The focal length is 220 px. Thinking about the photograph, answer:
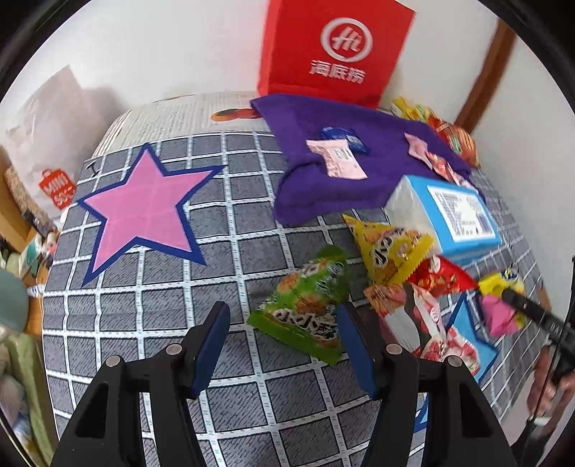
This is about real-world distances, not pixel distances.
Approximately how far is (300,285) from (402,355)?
0.08 meters

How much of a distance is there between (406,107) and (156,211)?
1.789ft

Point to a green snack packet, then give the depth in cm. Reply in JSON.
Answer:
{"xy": [309, 305], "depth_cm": 13.2}

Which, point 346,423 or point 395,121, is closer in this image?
point 346,423

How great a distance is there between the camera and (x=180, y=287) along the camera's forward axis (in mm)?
157

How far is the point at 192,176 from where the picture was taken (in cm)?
21.6

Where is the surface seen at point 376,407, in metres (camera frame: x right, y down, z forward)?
(0.071, 0.121, 0.127)

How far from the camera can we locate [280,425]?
0.12 meters

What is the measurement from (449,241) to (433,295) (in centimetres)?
5.0

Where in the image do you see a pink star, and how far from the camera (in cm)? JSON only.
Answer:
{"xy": [144, 212], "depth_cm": 18.6}

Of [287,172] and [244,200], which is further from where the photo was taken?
[244,200]

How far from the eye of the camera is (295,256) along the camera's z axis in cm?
18.8

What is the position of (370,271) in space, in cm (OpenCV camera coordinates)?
(6.9, 1.7, 16.8)

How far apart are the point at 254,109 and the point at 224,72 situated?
0.13 m

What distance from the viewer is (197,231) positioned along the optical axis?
186 millimetres

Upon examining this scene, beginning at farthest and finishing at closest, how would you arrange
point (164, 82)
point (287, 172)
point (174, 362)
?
point (164, 82) → point (287, 172) → point (174, 362)

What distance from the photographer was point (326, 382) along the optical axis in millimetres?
138

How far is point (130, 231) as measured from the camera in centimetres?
17.4

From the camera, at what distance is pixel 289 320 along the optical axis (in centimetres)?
13.9
